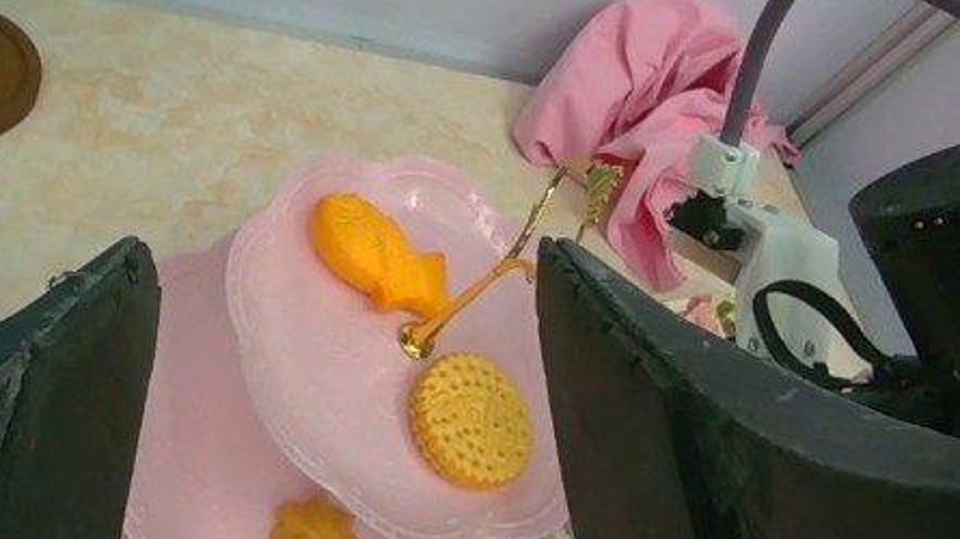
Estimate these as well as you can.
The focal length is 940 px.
- Is the round biscuit in the direction the gripper goes when it moves left in the camera image?
- no
- If you slide a card upward over the picture from the bottom, which of the orange fish snack or the round biscuit disappears sooner?
- the round biscuit
